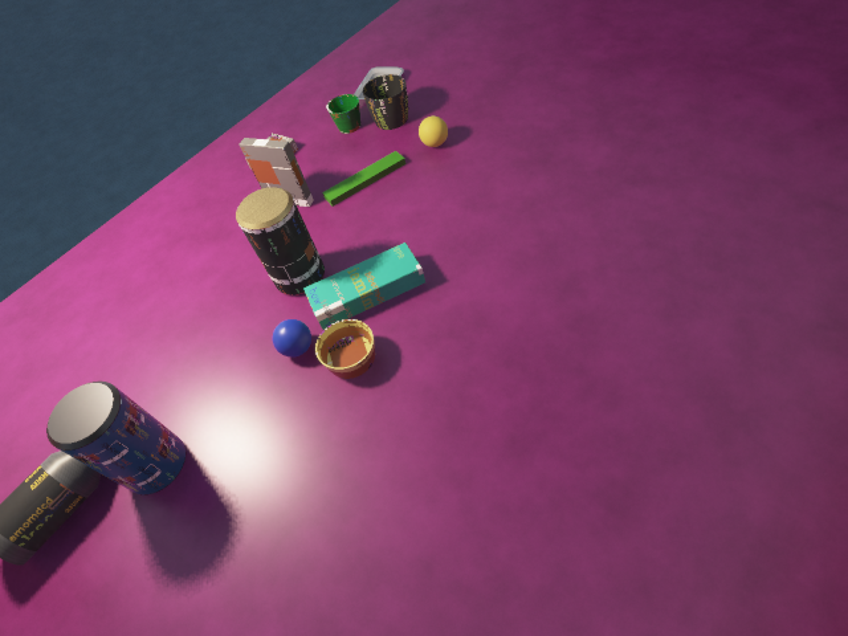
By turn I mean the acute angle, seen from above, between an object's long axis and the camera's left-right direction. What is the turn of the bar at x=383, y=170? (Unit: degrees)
35
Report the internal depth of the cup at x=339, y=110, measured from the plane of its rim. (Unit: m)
0.038
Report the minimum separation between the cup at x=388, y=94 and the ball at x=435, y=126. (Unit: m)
0.051
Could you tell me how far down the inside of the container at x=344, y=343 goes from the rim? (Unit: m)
0.025
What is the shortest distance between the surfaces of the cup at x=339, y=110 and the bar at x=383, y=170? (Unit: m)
0.101
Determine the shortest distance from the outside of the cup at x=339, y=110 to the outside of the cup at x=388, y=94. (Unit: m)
0.010
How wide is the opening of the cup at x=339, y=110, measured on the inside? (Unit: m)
0.047
